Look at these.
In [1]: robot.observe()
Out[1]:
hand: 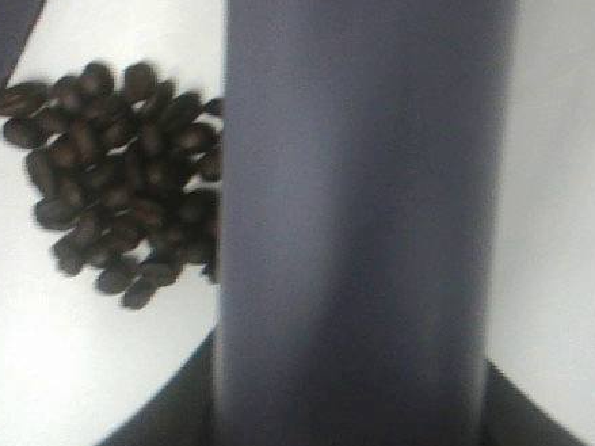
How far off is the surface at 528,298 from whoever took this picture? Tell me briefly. Looks like 17.2 cm.
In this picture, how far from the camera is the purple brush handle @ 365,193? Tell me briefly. It's about 7.7 cm away.
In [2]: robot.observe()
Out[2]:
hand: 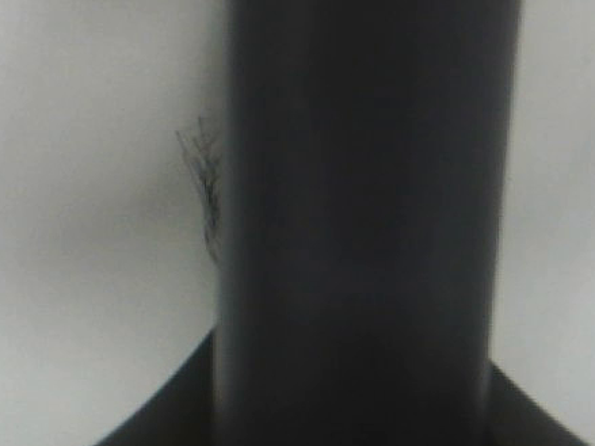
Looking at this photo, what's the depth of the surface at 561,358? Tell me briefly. Close to 21.0 cm.
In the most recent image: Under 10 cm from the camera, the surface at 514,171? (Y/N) N
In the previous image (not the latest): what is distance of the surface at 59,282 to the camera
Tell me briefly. 17.0 cm, roughly.
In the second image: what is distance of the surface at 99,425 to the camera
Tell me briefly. Somewhere near 17.5 cm.
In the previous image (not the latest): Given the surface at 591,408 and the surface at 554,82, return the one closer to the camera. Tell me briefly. That's the surface at 554,82.
